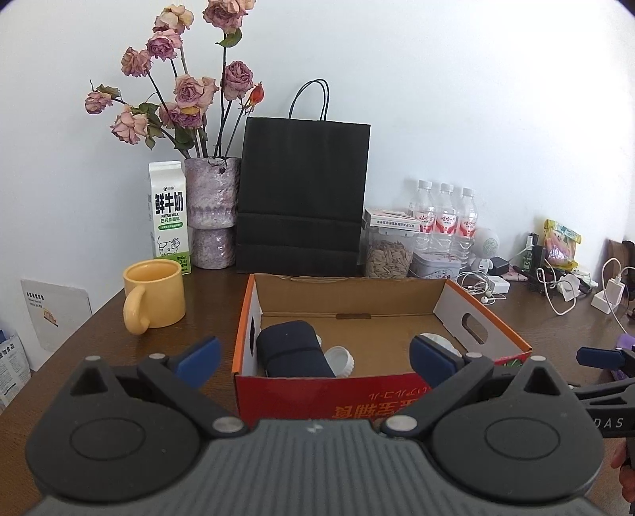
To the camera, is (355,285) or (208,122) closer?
(355,285)

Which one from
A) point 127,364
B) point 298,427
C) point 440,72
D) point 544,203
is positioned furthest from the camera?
point 544,203

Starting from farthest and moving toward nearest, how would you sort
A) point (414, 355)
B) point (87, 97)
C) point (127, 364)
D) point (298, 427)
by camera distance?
1. point (87, 97)
2. point (127, 364)
3. point (414, 355)
4. point (298, 427)

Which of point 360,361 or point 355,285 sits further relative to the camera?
point 355,285

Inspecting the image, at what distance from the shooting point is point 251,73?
0.436m

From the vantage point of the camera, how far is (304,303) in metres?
0.457

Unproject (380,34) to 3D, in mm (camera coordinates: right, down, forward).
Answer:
(158, -566, 554)

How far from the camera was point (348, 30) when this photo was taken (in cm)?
55.1

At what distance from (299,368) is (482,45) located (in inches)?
35.29

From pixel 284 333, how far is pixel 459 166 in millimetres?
615

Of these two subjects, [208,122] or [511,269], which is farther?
[511,269]

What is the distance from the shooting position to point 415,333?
437 mm

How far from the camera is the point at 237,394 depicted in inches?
8.95

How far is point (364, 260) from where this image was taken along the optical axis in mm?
664

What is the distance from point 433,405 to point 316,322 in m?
0.388

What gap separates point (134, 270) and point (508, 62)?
1038mm

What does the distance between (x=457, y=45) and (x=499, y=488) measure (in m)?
0.882

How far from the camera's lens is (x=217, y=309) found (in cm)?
46.1

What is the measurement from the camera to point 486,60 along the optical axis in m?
0.567

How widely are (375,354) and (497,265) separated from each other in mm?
540

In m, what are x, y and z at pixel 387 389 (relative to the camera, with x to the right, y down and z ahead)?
(0.064, 0.111, 0.243)

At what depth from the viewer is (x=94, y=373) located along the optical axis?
0.071 m

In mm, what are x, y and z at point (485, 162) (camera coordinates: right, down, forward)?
(455, -273, 665)
